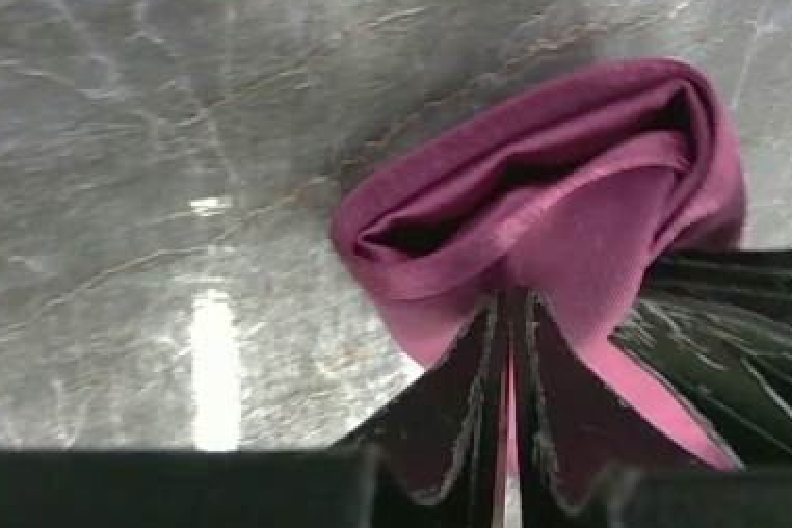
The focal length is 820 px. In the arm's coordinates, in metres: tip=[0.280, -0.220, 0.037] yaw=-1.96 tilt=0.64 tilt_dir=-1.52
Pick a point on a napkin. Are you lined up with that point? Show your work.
Napkin: pixel (539, 196)
Where the gripper would land if lowered vertically: (431, 230)
Offset right in the image ~ 0.009 m
Offset up in the image ~ 0.019 m
Image right, in the arm's axes = (cos(yaw), sin(yaw)) = (cos(-1.96), sin(-1.96)) = (-0.379, -0.925)
Image up, in the arm's axes = (-sin(yaw), cos(yaw)) = (0.925, -0.379)
Move = offset right * image right + offset up * image up = 0.009 * (-0.379, -0.925) + 0.019 * (0.925, -0.379) = (0.014, -0.016) m
Goal = tip + move = (0.280, -0.220) + (0.014, -0.016) = (0.294, -0.236) m
Distance to move = sqrt(0.014**2 + (-0.016)**2) = 0.021 m
Lined up (within 0.02 m)? 0.021 >= 0.02, so no
